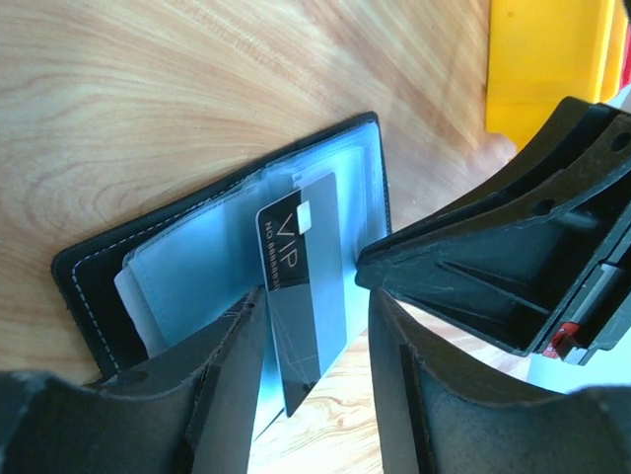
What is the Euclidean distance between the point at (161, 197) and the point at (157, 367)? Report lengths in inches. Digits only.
2.7
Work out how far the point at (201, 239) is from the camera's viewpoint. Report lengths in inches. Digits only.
5.6
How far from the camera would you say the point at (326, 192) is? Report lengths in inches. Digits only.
6.8
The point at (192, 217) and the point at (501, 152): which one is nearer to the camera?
point at (192, 217)
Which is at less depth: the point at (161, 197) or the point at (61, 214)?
point at (61, 214)
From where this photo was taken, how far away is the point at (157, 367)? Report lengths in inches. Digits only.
3.0
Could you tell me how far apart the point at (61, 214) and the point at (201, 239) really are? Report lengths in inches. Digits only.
1.7
